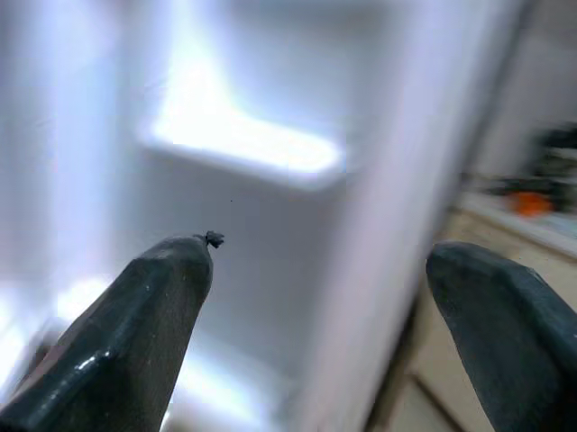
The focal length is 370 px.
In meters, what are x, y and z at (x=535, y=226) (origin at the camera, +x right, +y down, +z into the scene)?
(0.589, 0.021, 0.874)

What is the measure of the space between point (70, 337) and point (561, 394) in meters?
0.079

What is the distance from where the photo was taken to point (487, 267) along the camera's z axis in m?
0.077

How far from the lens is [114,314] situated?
0.062m

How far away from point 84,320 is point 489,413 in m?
0.080

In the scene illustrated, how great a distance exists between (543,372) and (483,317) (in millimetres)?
16

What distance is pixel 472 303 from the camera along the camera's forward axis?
80 mm

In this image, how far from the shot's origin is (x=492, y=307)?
7.4 cm

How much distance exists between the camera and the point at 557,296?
6.7cm

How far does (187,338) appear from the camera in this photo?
3.29 inches

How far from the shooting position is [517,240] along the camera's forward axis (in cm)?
86.4

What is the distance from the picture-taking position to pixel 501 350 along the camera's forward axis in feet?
0.232

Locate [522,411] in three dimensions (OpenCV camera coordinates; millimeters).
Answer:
(42, 36, 67)

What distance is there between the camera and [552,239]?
0.856 metres

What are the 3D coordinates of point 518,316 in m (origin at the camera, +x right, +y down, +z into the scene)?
(0.042, 0.018, 0.066)
